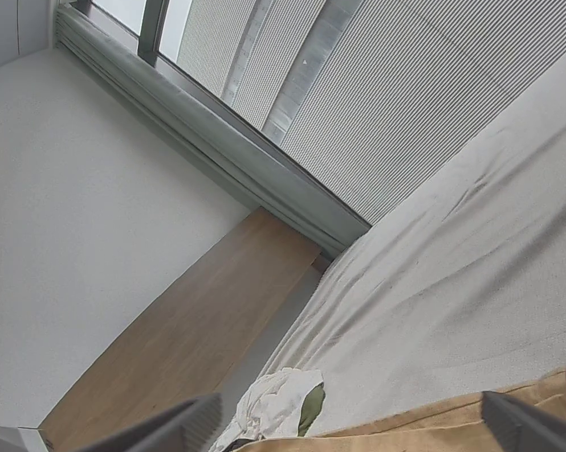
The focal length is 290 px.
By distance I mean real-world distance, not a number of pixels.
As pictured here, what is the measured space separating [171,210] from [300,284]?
2.348ft

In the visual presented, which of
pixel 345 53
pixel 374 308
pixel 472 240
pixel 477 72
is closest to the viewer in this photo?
pixel 472 240

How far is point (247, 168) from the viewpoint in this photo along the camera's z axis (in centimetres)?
138.2

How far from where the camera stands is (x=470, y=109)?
2.792 ft

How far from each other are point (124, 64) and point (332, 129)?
119.1 cm

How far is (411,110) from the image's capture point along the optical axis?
986 mm

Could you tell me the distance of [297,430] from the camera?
0.405 metres

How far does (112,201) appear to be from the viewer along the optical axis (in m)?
1.318

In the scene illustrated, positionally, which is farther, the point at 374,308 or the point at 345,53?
the point at 345,53

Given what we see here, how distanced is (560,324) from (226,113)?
5.061 ft

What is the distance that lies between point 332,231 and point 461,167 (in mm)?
763

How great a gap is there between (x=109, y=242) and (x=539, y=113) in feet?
4.885

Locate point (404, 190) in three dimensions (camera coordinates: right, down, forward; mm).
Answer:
(501, -153, 1157)

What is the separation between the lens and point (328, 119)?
1211mm

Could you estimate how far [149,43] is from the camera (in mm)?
1506

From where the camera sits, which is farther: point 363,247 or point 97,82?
point 97,82

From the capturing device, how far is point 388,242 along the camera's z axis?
778mm

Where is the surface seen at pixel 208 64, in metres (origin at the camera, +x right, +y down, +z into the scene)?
(-0.397, -0.806, 1.416)

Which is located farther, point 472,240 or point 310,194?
point 310,194

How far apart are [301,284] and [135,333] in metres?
0.758

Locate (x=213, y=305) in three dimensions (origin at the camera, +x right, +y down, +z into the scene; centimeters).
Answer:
(-28.1, 30.7, 115.3)

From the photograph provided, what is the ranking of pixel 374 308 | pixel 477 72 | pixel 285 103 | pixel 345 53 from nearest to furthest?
pixel 374 308 < pixel 477 72 < pixel 345 53 < pixel 285 103

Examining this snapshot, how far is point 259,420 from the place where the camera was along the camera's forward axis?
50.9cm
